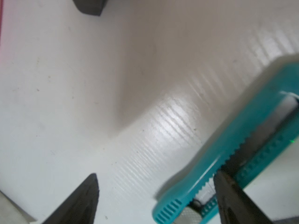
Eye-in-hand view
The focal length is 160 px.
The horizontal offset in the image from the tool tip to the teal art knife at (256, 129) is 5.6 cm right.
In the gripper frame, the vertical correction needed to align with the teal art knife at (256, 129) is 3.2 cm up.
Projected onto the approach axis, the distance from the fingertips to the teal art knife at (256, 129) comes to 0.7 cm.
